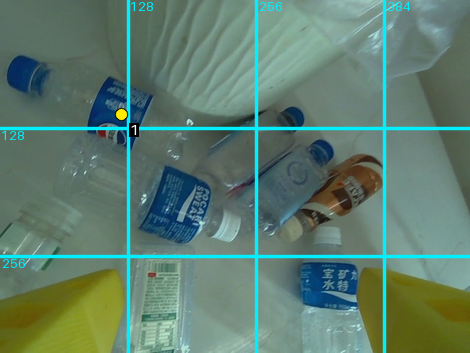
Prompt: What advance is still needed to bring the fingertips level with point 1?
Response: Roughly 17.5 cm ahead of the tips.

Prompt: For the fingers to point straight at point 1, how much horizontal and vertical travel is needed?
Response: Needs 10.0 cm left and 1.3 cm up to point at point 1.

